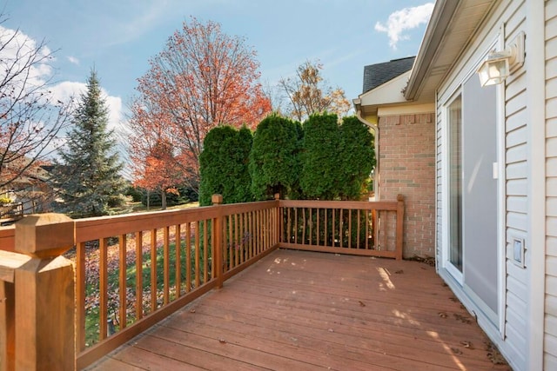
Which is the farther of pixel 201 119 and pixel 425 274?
pixel 201 119

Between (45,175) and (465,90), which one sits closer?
(465,90)

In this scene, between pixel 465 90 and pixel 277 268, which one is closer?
pixel 465 90

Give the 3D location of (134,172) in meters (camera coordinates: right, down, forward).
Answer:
(-5.66, -0.51, 10.07)

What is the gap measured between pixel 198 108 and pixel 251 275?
6226mm

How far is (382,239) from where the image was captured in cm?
442

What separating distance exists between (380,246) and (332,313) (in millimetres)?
2369

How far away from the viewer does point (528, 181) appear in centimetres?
151

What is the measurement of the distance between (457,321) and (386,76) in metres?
4.75

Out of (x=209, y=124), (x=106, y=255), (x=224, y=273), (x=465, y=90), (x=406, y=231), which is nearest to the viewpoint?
(x=106, y=255)

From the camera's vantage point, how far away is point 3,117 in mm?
4289

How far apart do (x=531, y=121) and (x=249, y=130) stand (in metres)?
4.41

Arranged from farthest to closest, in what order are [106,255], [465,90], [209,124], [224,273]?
[209,124]
[224,273]
[465,90]
[106,255]

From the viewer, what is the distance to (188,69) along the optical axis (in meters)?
7.91

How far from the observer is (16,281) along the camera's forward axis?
781mm

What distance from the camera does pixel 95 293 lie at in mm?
5383

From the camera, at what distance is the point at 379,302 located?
2.64m

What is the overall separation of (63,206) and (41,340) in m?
12.0

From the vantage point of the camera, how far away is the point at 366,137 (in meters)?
4.44

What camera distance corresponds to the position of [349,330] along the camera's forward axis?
2143 millimetres

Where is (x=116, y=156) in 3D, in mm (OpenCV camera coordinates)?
(-7193, -1273, 11352)

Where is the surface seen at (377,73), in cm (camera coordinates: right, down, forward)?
(224, -255, 582)

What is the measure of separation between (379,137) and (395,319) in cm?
302
